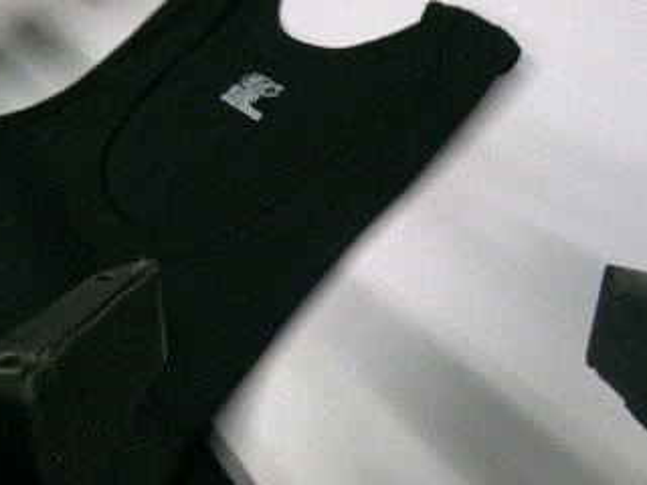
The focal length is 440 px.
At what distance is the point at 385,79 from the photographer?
7.70 inches

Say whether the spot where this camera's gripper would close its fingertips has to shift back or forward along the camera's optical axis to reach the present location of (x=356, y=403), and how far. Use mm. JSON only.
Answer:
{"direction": "forward", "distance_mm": 30}

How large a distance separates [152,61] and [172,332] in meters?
0.167

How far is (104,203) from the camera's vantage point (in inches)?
8.31

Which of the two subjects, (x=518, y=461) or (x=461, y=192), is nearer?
(x=518, y=461)

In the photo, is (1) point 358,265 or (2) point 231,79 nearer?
(1) point 358,265

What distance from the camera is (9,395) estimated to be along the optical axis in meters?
0.053

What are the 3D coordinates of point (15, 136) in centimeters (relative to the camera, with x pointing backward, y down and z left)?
(-25.5, -6.1, 17.8)

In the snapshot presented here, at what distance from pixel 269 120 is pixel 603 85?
0.139 metres

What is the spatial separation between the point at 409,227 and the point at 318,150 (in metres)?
0.054

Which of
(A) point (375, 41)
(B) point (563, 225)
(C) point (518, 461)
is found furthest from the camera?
(A) point (375, 41)

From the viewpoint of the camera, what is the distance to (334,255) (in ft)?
0.540

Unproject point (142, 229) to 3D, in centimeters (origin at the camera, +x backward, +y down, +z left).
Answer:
(-19.7, -0.6, 8.0)

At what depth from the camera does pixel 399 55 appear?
0.656 feet

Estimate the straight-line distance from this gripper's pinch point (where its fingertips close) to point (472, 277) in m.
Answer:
0.055

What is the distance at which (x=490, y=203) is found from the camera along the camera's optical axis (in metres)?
0.159

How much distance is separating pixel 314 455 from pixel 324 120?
13.5 cm

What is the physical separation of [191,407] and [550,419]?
4.55 inches

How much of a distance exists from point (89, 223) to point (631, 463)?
224 mm

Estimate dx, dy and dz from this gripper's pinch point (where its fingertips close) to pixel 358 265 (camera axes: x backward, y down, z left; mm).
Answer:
(-51, 2, -2)

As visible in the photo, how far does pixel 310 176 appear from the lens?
7.26 inches

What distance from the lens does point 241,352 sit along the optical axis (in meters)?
0.158

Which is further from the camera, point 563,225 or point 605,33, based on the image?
point 605,33

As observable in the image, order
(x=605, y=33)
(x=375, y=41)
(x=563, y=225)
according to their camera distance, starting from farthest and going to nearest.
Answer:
(x=375, y=41) → (x=605, y=33) → (x=563, y=225)

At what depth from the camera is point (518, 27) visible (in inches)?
7.58

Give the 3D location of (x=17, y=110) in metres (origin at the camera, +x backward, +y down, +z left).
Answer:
(-0.275, -0.083, 0.191)

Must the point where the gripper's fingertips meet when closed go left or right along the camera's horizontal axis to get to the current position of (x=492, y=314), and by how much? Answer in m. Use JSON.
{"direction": "right", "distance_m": 0.044}
